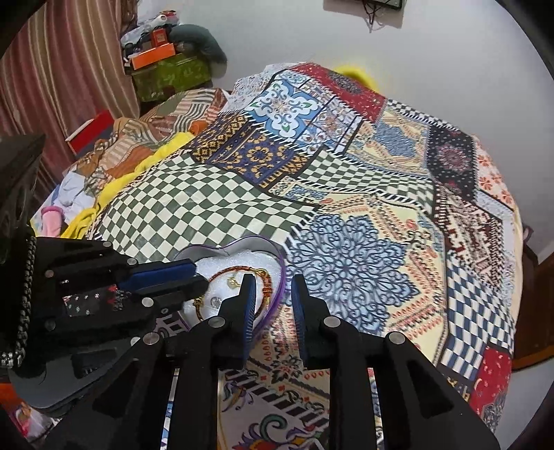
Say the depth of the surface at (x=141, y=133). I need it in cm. 67.7 cm.
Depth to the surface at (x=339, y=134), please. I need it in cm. 37.6 cm.
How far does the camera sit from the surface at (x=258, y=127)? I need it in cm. 35.5 cm.
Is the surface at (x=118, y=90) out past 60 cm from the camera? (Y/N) Y.
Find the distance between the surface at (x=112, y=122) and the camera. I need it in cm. 76.9 cm.
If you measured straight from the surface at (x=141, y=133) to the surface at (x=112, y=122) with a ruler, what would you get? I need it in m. 0.348 m.
